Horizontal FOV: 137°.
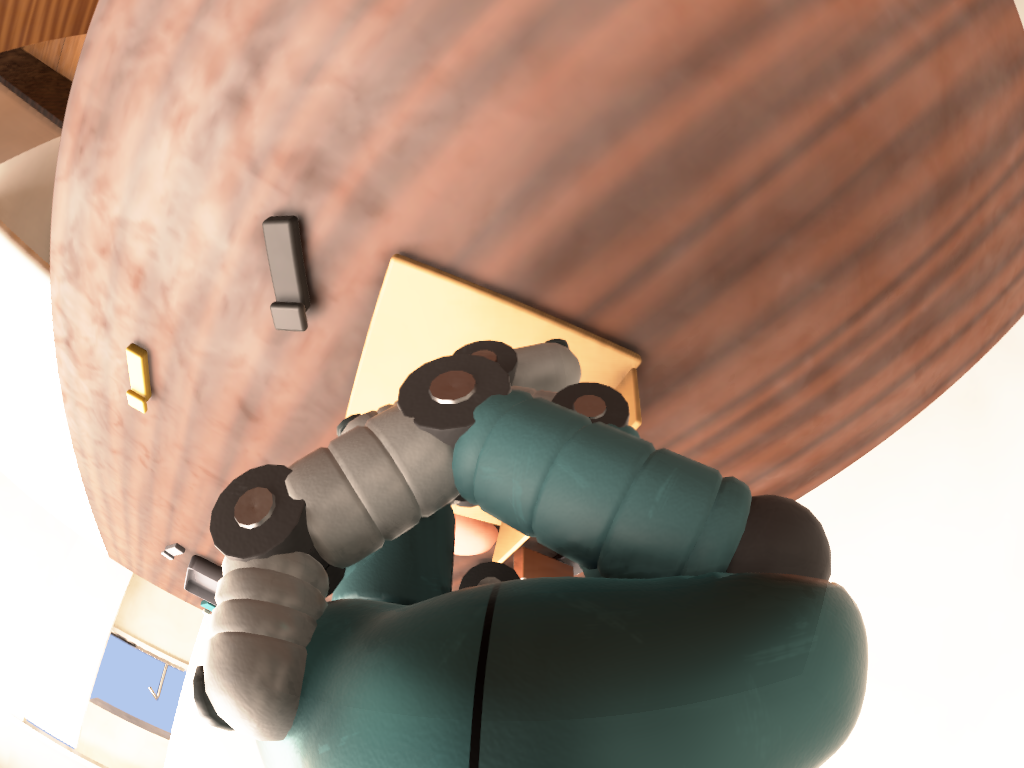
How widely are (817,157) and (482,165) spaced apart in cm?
13.7

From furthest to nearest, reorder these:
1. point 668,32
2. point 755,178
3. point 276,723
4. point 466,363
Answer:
point 755,178
point 668,32
point 466,363
point 276,723

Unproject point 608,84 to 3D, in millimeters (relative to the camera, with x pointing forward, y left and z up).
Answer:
(121, -33, 103)

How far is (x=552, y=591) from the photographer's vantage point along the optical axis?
3.8cm

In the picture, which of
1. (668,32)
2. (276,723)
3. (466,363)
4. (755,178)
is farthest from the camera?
(755,178)

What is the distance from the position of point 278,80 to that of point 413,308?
111mm

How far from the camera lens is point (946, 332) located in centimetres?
17.4

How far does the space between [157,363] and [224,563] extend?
24.5 centimetres

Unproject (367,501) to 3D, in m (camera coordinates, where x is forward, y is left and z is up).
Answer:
(0.053, 0.019, -0.016)

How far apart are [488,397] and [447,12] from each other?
5.28 inches

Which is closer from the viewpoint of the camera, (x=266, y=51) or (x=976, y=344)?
(x=266, y=51)

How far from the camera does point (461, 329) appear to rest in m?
0.18

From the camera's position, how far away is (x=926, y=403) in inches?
8.44

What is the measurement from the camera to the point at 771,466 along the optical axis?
25.3cm

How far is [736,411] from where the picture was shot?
220 millimetres

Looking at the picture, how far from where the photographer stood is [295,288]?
0.545ft

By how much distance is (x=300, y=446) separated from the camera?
0.25m

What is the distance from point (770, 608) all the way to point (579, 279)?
0.15 m

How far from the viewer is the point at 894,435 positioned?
582 mm

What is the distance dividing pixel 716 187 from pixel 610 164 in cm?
4.4

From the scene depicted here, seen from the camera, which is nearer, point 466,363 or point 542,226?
point 466,363

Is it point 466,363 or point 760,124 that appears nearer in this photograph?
point 466,363

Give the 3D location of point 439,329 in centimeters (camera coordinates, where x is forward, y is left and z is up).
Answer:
(18.2, 3.1, 2.3)
